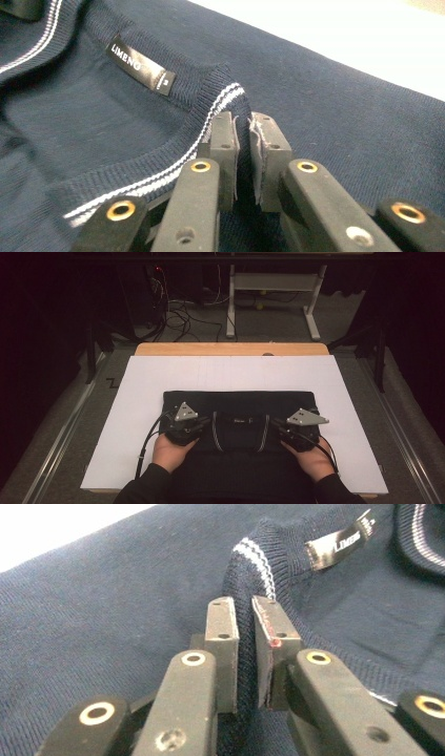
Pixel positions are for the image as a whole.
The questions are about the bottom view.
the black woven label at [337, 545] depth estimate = 0.176 meters
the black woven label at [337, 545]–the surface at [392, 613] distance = 0.060 meters
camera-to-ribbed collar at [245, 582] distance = 0.132 meters
